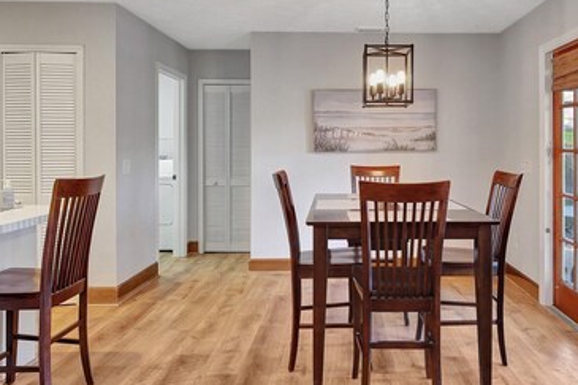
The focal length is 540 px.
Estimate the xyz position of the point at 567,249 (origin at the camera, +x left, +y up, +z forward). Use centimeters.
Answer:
(-202, -41, 374)

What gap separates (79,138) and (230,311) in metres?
1.78

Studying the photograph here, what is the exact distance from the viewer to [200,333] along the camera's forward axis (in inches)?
144

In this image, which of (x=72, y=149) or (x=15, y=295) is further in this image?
(x=72, y=149)

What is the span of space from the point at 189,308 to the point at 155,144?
69.2 inches

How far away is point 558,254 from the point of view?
12.7 feet

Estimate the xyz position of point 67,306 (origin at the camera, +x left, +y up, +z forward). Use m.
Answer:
(1.68, -0.87, 4.44)

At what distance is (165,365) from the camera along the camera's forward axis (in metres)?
3.14

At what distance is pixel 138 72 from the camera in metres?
4.86

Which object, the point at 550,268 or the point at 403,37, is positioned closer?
the point at 550,268

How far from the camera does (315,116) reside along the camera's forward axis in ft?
17.1

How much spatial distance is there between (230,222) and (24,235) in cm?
337

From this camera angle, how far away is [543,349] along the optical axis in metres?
3.11

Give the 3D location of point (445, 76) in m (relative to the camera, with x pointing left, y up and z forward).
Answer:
(-1.54, 1.13, 5.11)

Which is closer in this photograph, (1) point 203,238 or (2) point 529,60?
(2) point 529,60

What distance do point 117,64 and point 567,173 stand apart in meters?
3.54

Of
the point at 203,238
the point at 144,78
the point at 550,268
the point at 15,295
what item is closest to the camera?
the point at 15,295

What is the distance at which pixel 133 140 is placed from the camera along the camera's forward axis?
4.77 metres

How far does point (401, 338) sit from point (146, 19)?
11.4ft

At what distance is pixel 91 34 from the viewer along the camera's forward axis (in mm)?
4368

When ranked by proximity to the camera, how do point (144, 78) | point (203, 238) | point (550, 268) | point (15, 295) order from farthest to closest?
1. point (203, 238)
2. point (144, 78)
3. point (550, 268)
4. point (15, 295)

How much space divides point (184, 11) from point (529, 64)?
2.90 meters

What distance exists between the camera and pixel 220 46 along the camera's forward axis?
6.07 meters
